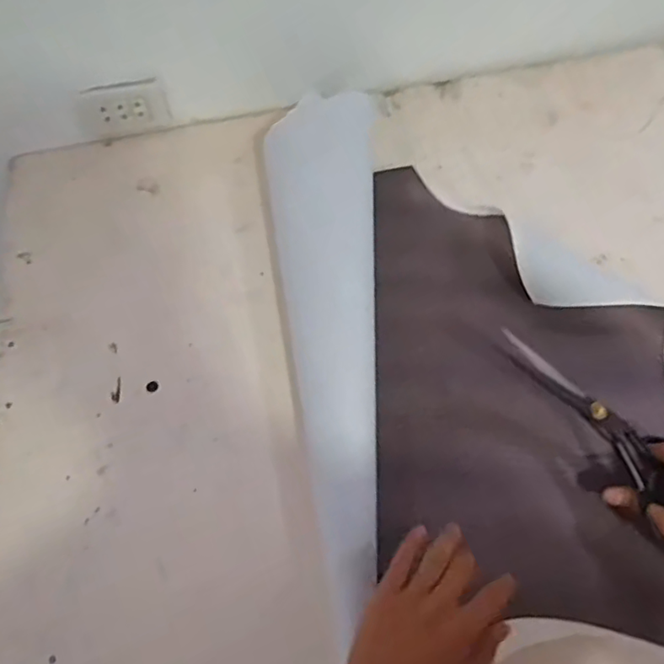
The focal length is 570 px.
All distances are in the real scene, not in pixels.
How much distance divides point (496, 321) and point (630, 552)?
27.2cm

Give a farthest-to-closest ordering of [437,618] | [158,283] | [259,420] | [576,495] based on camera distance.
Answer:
[158,283], [259,420], [576,495], [437,618]

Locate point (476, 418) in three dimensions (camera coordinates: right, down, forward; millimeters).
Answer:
(156, 93, 610)

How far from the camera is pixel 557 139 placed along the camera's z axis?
2.598ft

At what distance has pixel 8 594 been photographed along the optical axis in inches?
21.02

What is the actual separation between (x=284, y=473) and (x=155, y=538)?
0.142m

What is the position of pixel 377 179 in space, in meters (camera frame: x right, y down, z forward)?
(0.058, -0.196, 0.731)

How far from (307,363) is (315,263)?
0.135m

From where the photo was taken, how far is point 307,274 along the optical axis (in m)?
0.673

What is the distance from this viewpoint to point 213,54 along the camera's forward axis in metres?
0.781

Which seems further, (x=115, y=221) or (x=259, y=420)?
(x=115, y=221)

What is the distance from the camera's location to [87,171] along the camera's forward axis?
0.812 m

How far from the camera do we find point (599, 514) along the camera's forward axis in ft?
1.784

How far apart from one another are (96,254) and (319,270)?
0.988ft

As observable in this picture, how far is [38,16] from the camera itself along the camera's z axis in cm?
70.0

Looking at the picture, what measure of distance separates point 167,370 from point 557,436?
0.436 metres

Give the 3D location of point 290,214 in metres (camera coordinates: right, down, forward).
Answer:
(-0.053, -0.149, 0.721)

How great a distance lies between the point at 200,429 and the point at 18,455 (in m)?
0.191

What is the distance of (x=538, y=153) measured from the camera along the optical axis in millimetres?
783

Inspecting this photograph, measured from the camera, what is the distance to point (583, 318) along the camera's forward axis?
664mm

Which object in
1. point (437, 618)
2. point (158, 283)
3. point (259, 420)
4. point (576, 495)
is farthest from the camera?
point (158, 283)

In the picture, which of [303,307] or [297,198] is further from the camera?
[297,198]

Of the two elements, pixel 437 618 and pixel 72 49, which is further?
pixel 72 49
